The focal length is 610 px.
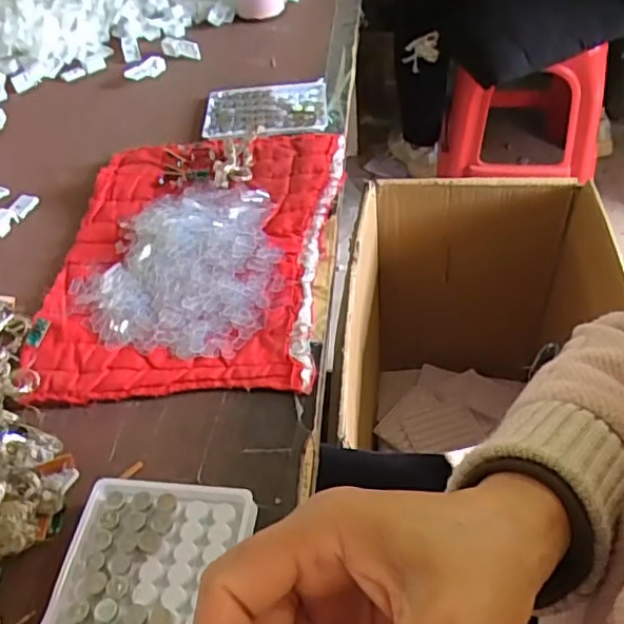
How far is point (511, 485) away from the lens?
234 mm

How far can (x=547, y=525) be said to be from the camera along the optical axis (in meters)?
0.221

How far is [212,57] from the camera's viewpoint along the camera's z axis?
787mm

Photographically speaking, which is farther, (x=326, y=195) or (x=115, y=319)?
(x=326, y=195)

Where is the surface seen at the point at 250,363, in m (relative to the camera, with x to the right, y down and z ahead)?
(-0.043, 0.036, 0.426)

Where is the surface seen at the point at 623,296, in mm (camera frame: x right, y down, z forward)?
(516, -25, 1009)

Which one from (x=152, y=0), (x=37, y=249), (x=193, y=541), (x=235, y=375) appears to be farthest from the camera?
(x=152, y=0)

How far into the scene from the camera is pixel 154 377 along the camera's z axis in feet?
1.396

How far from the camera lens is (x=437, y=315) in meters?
1.110

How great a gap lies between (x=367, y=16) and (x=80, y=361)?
1.956 meters

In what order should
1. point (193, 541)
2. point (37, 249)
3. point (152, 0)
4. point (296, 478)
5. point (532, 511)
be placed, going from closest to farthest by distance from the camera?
1. point (532, 511)
2. point (193, 541)
3. point (296, 478)
4. point (37, 249)
5. point (152, 0)

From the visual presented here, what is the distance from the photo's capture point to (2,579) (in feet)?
1.122

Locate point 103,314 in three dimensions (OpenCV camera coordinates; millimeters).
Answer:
(-160, 2, 467)

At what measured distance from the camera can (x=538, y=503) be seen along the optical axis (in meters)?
0.227

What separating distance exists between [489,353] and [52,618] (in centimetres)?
96.8

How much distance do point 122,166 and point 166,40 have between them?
29.9cm

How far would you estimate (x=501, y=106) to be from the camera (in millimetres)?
1702

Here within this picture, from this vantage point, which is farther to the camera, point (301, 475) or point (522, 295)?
point (522, 295)

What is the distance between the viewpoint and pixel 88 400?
42.0 cm

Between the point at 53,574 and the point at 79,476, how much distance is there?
0.193 feet

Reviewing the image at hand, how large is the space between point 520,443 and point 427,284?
82.2 cm

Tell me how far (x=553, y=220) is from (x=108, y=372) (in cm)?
74.7

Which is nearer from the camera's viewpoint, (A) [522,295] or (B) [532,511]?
(B) [532,511]
